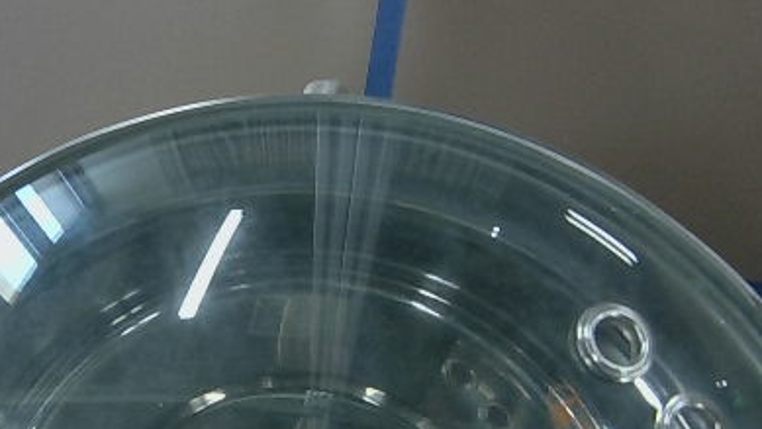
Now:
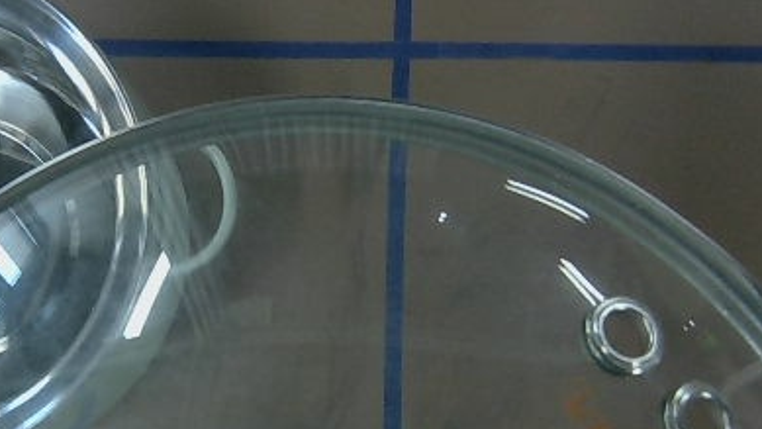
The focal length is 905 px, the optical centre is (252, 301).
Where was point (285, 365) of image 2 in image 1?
out of view
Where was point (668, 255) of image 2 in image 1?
moved
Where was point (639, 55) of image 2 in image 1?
out of view
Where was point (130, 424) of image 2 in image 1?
out of view
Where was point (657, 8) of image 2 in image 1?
out of view
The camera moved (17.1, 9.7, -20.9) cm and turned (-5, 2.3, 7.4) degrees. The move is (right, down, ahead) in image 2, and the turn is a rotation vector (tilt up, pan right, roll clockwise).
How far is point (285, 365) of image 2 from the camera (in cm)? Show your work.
In image 1: out of view, so can't triangulate
Depth ≈ 49.9 cm
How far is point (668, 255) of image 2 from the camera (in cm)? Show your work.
In image 1: it moved, so can't triangulate
Depth ≈ 19.7 cm
